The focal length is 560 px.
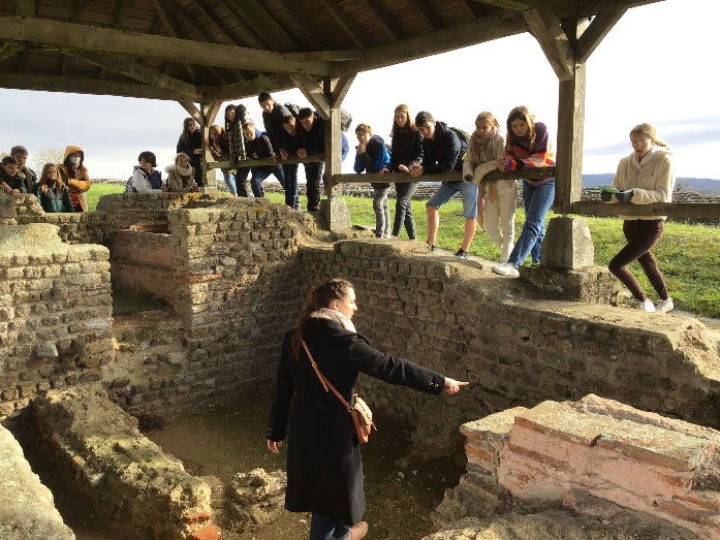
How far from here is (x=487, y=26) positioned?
20.9 ft

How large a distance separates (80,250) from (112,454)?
2.32m

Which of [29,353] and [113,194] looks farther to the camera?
[113,194]

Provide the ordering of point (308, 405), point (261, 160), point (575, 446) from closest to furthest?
point (575, 446), point (308, 405), point (261, 160)

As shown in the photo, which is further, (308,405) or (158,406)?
(158,406)

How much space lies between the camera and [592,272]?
5430 millimetres

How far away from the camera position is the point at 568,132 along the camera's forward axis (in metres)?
5.40

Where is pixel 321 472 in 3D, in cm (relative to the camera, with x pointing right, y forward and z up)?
(-24, 354, -127)

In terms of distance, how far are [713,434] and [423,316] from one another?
3432 millimetres

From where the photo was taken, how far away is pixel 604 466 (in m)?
2.76

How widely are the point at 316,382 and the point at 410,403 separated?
3300mm

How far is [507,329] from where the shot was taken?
5.37m

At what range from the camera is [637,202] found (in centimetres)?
495

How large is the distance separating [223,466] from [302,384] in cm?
293

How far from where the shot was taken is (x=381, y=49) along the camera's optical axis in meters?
7.96

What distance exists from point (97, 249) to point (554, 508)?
5240 millimetres

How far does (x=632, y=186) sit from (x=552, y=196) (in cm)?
117

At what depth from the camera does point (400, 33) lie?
762 cm

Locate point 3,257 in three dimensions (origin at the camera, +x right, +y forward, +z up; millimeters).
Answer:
(-3495, 5520, 122)

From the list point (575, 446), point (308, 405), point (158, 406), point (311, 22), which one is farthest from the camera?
point (311, 22)

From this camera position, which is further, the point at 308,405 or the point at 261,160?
the point at 261,160

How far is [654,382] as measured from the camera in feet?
14.3

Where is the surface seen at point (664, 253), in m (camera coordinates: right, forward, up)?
(5.12, 9.45, 0.28)
